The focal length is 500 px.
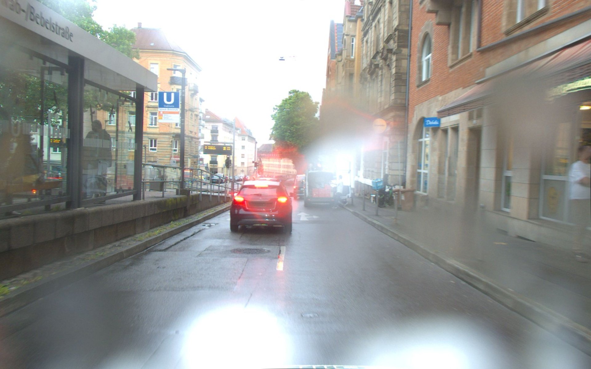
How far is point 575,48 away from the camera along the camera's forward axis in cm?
902

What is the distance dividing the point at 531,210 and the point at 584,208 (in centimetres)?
274

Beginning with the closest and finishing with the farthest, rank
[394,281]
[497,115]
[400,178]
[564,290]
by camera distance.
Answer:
1. [564,290]
2. [394,281]
3. [497,115]
4. [400,178]

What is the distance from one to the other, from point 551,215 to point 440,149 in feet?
24.7

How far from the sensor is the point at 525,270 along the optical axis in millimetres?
7679

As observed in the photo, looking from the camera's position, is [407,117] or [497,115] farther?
[407,117]

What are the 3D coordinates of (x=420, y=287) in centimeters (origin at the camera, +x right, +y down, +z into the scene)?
(182, 152, 749)

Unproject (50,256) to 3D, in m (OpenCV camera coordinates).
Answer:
(-3.75, 1.08, 7.46)

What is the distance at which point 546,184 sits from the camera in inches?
430

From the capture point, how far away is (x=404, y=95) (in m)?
26.0

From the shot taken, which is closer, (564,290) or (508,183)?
(564,290)

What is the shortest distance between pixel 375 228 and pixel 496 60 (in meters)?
5.93

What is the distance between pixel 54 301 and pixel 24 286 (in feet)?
1.52

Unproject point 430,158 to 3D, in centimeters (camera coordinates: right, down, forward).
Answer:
(524, -88, 1999)

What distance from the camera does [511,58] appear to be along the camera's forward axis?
12286 mm

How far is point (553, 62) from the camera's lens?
30.2 feet

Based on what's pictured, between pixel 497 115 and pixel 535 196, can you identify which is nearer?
pixel 535 196

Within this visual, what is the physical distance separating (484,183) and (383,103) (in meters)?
16.3

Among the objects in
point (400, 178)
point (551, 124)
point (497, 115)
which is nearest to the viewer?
point (551, 124)

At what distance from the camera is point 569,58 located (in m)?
8.64

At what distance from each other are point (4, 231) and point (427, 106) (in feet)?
55.0

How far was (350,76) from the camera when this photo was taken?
45.4 metres

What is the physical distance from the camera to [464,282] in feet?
25.3
